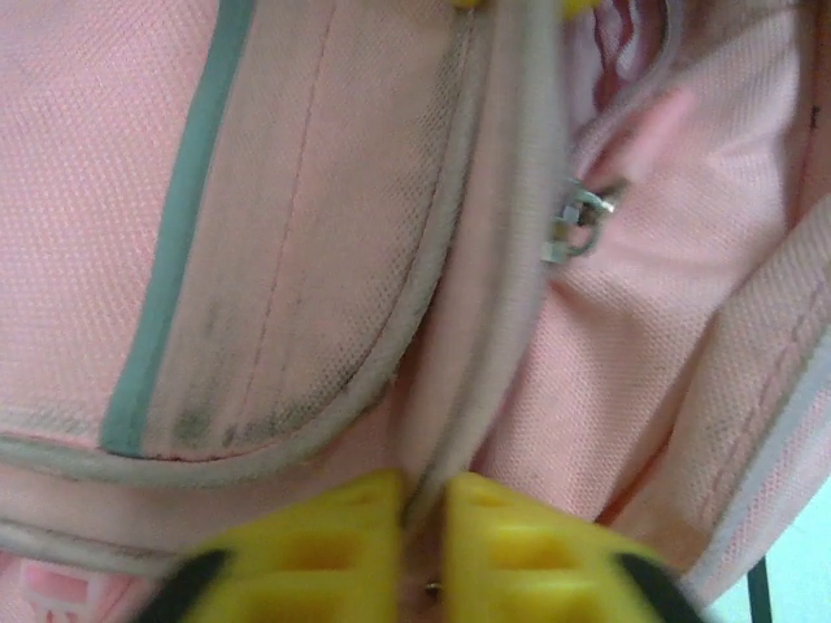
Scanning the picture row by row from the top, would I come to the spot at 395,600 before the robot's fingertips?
no
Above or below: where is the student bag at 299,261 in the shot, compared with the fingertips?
above
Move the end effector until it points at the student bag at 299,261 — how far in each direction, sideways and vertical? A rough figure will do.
2 centimetres to the left / 4 centimetres up
